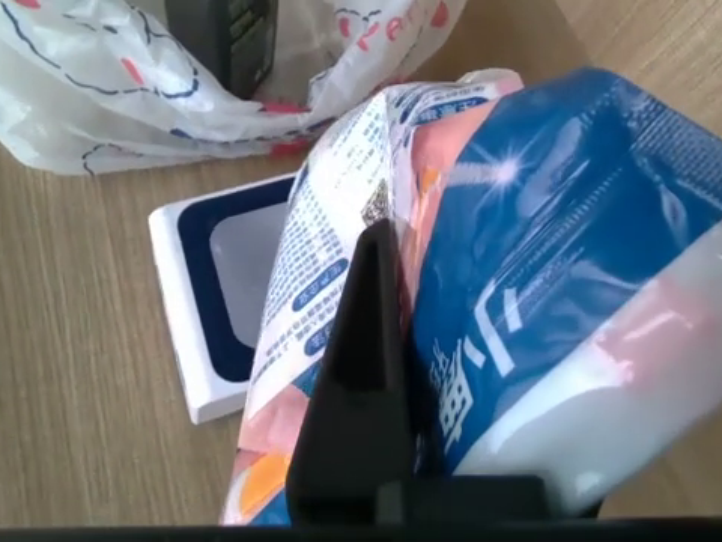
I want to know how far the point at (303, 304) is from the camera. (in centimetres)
13.7

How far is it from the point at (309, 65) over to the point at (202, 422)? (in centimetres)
22.9

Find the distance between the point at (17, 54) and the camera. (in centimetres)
23.5

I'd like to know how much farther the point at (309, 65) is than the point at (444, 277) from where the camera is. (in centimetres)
24.3

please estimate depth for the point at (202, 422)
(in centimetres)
23.8

